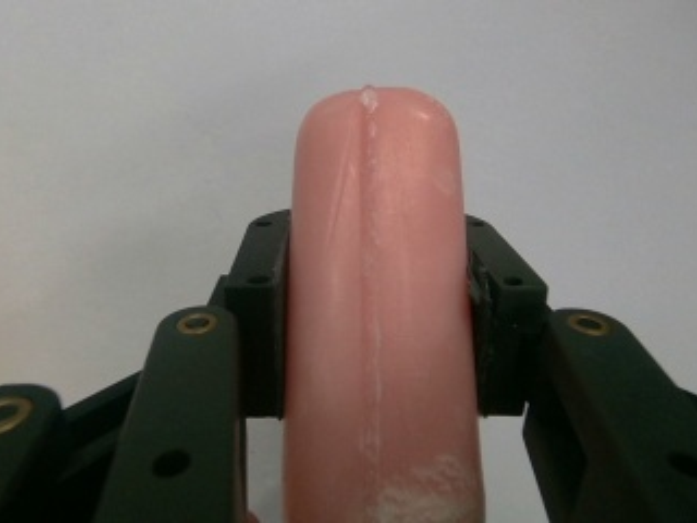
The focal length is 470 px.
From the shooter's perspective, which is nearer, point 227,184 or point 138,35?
point 227,184

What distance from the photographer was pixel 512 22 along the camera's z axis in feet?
0.813

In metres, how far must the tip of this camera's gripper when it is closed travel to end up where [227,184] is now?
0.101

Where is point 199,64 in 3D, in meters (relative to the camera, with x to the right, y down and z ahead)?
(-0.067, -0.089, 0.211)

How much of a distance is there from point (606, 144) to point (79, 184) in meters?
0.234

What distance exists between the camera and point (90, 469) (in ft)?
0.203

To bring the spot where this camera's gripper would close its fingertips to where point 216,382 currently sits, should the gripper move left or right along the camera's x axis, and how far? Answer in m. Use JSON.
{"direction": "left", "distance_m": 0.019}

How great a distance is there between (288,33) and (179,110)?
2.62 inches

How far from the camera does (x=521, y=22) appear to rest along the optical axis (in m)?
0.249

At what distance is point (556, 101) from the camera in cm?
23.2

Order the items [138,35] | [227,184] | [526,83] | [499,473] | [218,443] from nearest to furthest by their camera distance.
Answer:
[218,443], [499,473], [227,184], [138,35], [526,83]

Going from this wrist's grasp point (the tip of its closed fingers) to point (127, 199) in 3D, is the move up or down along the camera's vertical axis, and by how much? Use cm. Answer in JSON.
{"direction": "up", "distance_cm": 2.0}

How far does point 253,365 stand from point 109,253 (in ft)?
0.390

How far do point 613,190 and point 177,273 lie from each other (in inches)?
7.60

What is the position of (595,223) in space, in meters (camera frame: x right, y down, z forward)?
(0.109, -0.017, 0.210)

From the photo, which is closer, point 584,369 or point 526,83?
point 584,369

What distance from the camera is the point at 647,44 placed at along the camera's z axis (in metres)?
0.256

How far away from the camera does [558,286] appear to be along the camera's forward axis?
0.643ft

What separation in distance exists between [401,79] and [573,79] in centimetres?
8.9

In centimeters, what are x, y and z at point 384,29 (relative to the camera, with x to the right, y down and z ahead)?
(1.7, -11.5, 23.4)

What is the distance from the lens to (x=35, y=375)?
0.154 meters

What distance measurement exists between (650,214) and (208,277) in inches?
7.69

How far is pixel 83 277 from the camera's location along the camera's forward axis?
0.168 metres

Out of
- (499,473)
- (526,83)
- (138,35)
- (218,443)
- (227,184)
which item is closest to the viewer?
(218,443)

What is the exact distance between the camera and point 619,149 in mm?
227

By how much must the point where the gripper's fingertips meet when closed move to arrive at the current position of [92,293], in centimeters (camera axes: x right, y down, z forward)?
(-9.4, 1.6, 5.9)

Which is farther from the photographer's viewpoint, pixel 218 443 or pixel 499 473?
pixel 499 473
